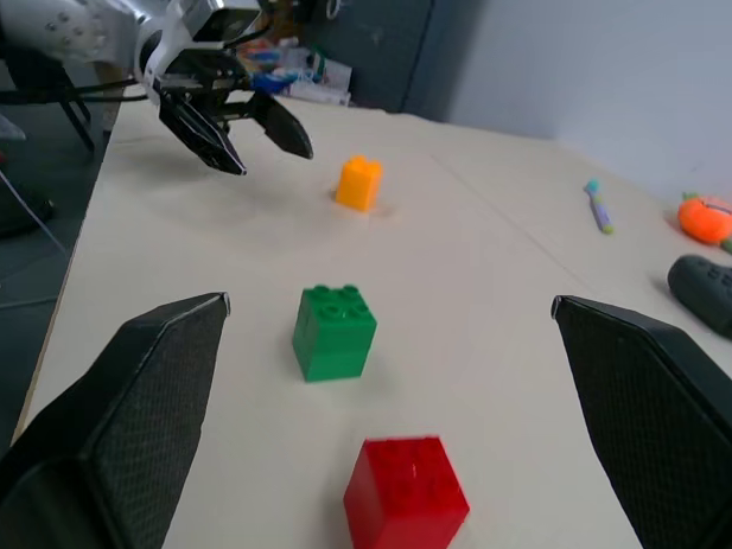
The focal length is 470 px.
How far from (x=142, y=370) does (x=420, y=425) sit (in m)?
0.185

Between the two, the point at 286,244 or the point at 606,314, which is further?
the point at 286,244

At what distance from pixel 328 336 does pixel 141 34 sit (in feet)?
0.892

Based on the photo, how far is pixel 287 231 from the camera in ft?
1.182

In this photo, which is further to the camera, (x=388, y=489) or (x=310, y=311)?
(x=310, y=311)

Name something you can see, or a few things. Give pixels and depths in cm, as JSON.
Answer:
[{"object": "red cube", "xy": [406, 497], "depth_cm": 15.4}]

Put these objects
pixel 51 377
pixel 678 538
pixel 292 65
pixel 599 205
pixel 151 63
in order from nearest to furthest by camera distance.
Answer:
pixel 678 538
pixel 51 377
pixel 151 63
pixel 599 205
pixel 292 65

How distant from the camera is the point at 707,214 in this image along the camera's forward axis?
2.059 ft

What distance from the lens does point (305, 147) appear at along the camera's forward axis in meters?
0.361

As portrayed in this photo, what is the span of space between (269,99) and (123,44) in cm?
11.1

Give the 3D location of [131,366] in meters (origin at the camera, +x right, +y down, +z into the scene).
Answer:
(-0.032, 0.013, 0.064)

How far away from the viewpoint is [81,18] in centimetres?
32.7

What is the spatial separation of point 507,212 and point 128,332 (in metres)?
0.494

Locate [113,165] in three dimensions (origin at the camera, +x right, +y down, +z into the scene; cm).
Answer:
(-20.8, -9.0, 38.1)

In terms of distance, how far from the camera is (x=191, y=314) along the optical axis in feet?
0.266

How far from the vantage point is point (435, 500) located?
15.4 centimetres

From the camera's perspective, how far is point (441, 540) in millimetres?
160

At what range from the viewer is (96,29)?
334mm
